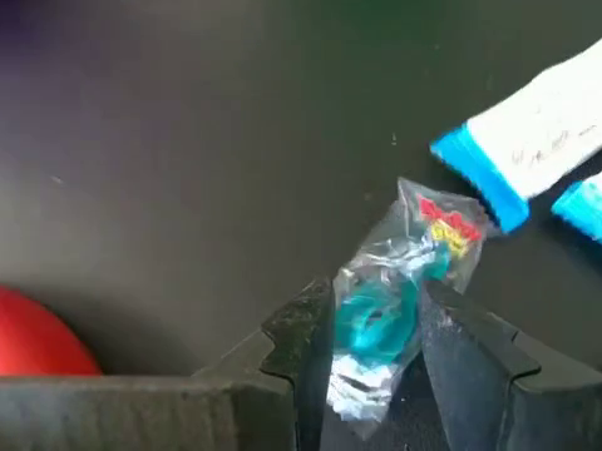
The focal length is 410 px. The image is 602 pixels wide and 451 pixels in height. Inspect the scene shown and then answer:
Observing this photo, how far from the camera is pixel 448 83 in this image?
131 mm

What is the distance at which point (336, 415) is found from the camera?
4.23 inches

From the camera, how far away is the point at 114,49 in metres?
0.158

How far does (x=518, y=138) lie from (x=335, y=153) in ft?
0.180

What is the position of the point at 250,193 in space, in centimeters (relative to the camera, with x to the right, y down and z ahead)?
(-1.6, -1.0, 13.1)

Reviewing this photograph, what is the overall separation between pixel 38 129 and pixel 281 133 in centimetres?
8.7

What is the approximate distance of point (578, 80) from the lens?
11.0 centimetres

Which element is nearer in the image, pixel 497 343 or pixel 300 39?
pixel 497 343

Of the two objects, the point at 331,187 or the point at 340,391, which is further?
the point at 331,187

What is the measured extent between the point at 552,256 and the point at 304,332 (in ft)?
0.265

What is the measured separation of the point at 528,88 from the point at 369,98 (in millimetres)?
49

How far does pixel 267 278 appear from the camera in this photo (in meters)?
0.122

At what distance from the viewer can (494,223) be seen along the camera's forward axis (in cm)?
11.2

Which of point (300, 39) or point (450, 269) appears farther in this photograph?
point (300, 39)

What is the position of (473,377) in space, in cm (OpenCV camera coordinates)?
(3.1, 2.7, 6.9)

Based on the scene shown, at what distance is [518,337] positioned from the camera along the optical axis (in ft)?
0.224

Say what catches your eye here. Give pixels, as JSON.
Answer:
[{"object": "clear-wrapped teal candy", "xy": [378, 318]}]

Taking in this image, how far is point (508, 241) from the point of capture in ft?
0.369
